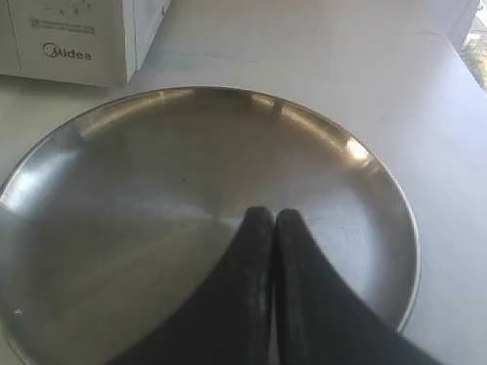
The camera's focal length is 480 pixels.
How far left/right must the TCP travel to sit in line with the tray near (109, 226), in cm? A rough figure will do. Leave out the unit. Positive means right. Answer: -10
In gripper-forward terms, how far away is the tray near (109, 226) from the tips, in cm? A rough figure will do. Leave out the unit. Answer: 16
